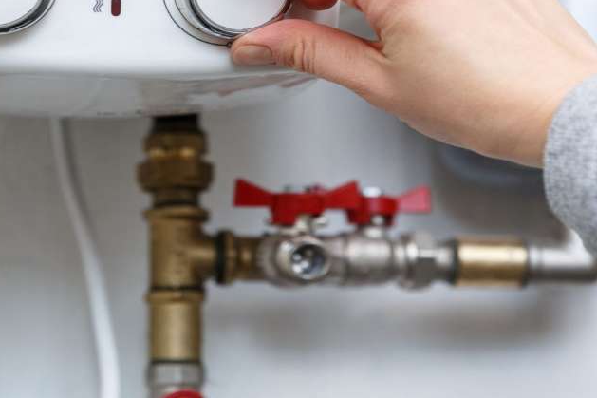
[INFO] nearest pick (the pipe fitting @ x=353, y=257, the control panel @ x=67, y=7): control panel
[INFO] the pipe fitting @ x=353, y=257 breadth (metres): 0.027
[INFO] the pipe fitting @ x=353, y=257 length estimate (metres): 0.098
